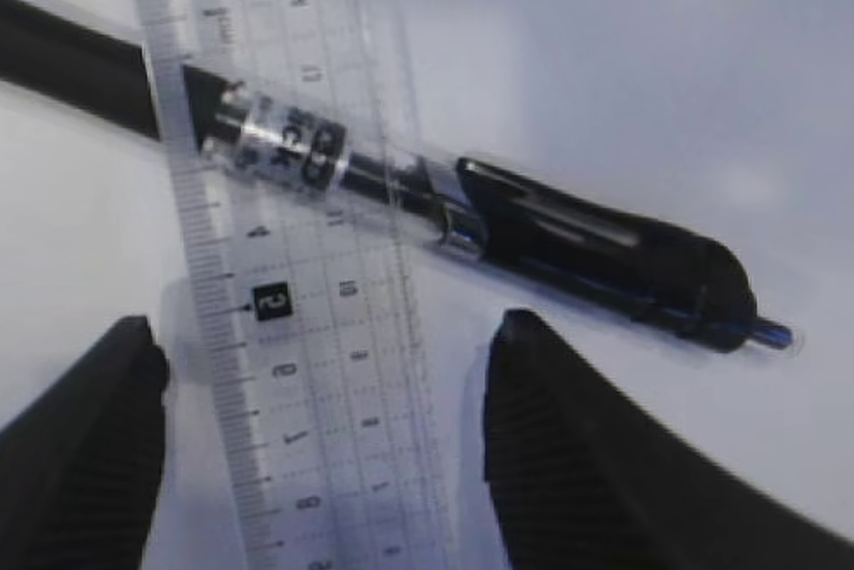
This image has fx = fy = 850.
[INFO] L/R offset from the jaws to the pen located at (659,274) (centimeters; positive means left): -5
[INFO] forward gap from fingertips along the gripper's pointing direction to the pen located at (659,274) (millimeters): 7
